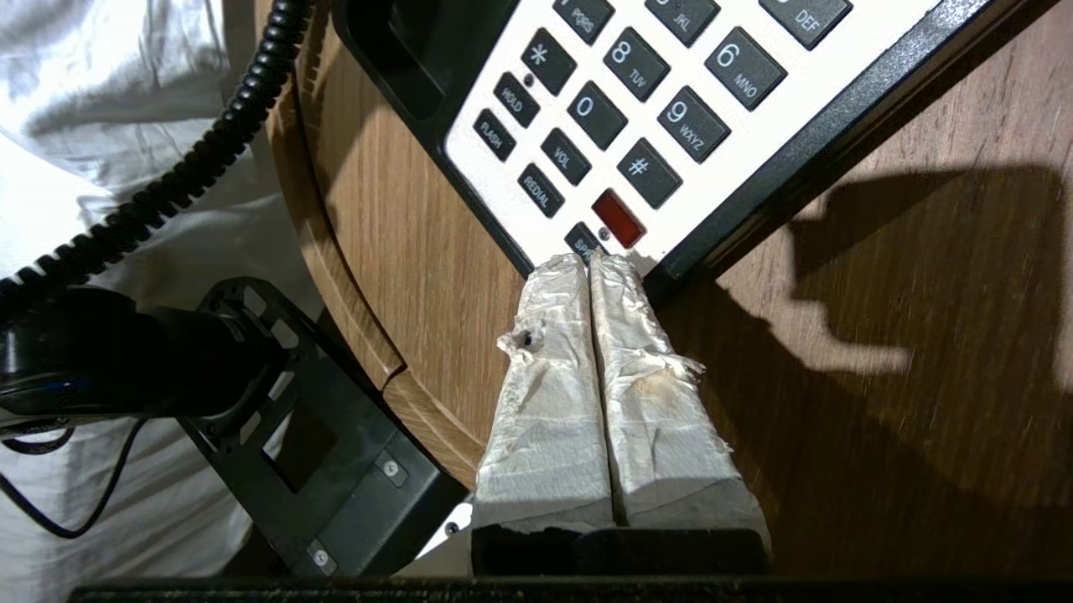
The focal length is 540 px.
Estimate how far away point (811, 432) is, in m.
0.16
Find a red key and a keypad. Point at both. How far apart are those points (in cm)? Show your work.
Red key: pixel (619, 219), depth ≈ 13.8 cm
Keypad: pixel (636, 110), depth ≈ 13.0 cm
Offset across the image ≈ 2.5 cm
Depth offset = 13.8 − 13.0 = 0.8 cm
Distance = √(offset across the image² + depth offset²) = √(2.5² + 0.8²) = 2.6 cm
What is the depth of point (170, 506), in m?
0.73
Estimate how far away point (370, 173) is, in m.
0.23
